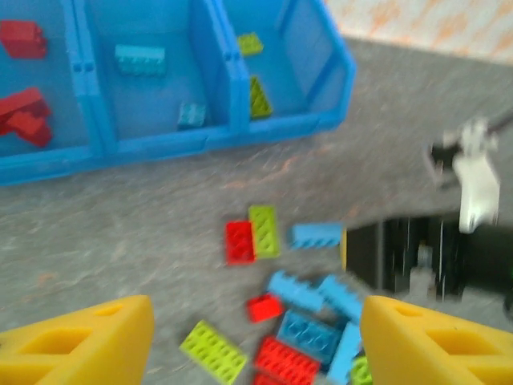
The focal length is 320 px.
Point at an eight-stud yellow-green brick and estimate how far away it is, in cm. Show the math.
Position in the image: (207, 348)
Endpoints: (203, 367), (226, 340)
Apparent size = sqrt((226 - 203)**2 + (367 - 340)**2) = 35 px
Physical size ~ 3.4 cm
Distance from the camera = focal length * physical size / apparent size = 320 * 3.4 / 35 = 31.1 cm
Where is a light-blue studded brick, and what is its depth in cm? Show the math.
Position in the image: (296, 293)
Endpoints: (270, 279), (322, 306)
Apparent size = sqrt((322 - 270)**2 + (306 - 279)**2) = 59 px
Physical size ~ 6.5 cm
Distance from the camera = focal length * physical size / apparent size = 320 * 6.5 / 59 = 35.3 cm
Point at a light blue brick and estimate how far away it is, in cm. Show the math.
Position in the image: (303, 333)
Endpoints: (281, 325), (335, 350)
Apparent size = sqrt((335 - 281)**2 + (350 - 325)**2) = 60 px
Physical size ~ 6.5 cm
Distance from the camera = focal length * physical size / apparent size = 320 * 6.5 / 60 = 34.7 cm
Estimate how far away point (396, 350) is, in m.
0.073
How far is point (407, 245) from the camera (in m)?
0.230
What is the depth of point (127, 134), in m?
0.407
